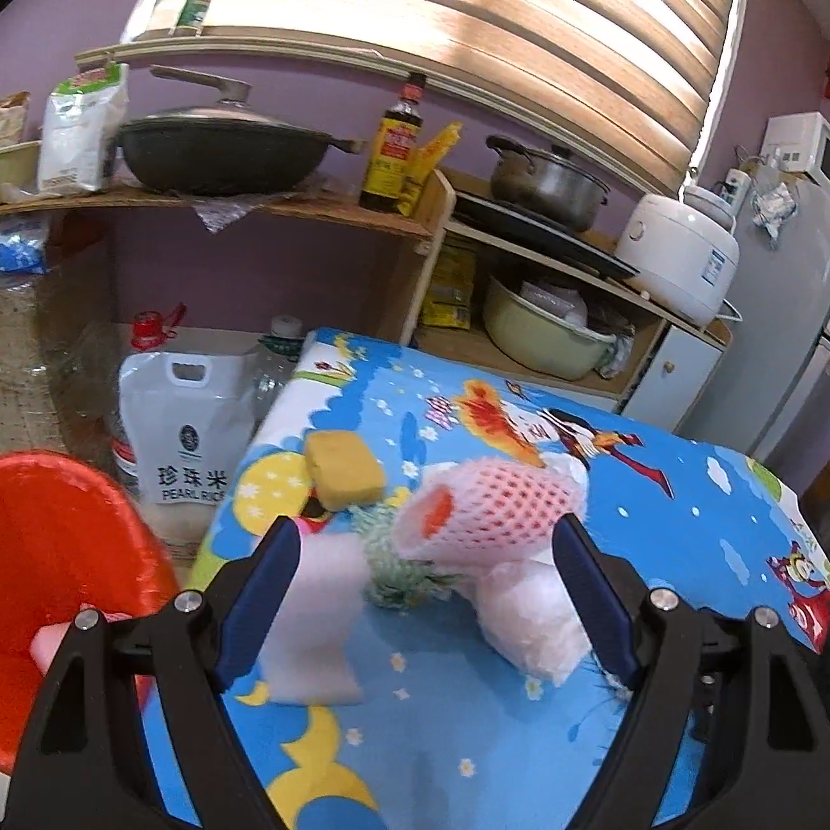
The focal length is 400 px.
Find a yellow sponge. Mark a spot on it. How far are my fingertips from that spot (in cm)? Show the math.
Where the fingertips would meet: pixel (425, 522), depth ≈ 13.1 cm
Yellow sponge: pixel (345, 471), depth ≈ 28.6 cm
Forward = object depth - fingertip depth = 28.6 - 13.1 = 15.5 cm
Right of the fingertips ≈ -6.0 cm
Down from the fingertips ≈ 0.3 cm
Distance = sqrt(forward^2 + right^2 + down^2) = sqrt(15.5^2 + (-6.0)^2 + 0.3^2) = 16.6 cm
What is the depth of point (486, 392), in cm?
53.2
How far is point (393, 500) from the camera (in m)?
0.320
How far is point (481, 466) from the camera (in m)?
0.205
